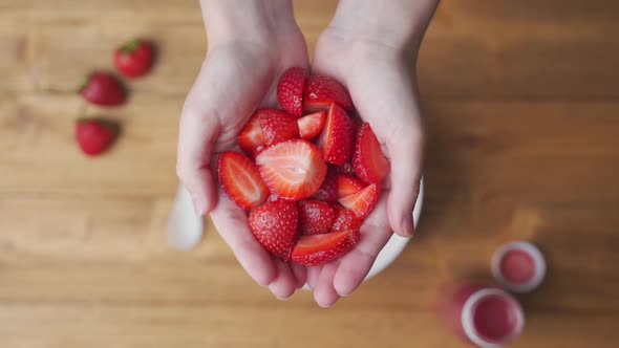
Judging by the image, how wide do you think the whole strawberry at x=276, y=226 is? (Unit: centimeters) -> 2.7
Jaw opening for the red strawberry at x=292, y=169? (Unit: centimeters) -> 3.6
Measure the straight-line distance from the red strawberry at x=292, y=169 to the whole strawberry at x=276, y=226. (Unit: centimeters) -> 3.7
